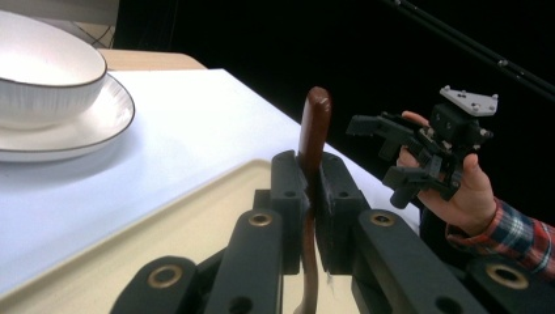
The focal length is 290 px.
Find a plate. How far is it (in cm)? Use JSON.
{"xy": [76, 138], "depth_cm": 26.3}
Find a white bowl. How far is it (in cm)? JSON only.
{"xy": [53, 66], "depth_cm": 26.5}
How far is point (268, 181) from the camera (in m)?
0.369
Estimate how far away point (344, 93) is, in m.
1.192
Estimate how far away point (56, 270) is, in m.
0.166
